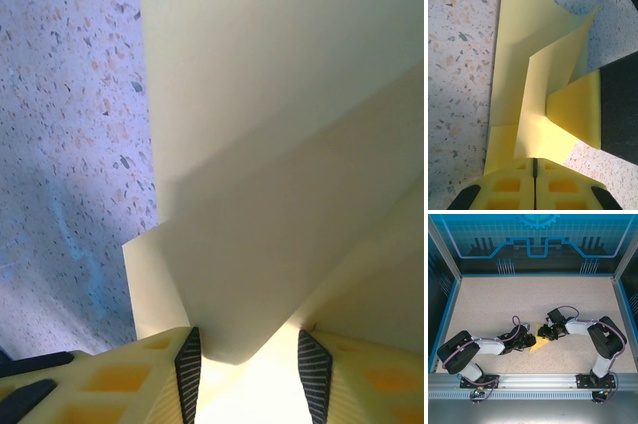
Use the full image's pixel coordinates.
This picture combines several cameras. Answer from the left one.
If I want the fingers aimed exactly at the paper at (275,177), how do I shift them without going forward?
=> Jog 0.4 cm right and 4.6 cm up.
